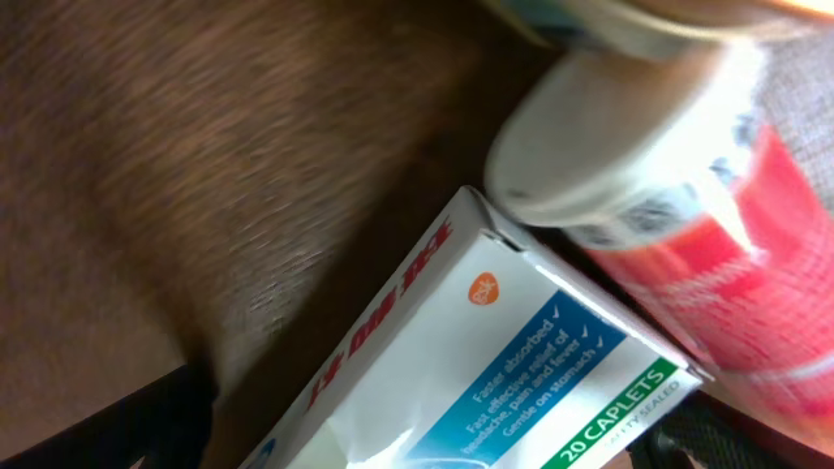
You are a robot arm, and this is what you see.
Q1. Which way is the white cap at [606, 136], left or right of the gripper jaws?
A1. Right!

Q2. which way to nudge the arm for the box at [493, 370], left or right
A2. Easy: right.

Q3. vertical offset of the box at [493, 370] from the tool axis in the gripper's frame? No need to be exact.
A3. Move 0.02 metres up.

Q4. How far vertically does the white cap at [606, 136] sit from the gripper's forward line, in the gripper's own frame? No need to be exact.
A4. Jog 0.06 metres up.

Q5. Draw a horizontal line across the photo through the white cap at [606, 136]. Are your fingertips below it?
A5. Yes.

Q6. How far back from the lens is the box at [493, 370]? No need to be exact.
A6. About 0.07 metres from the camera.

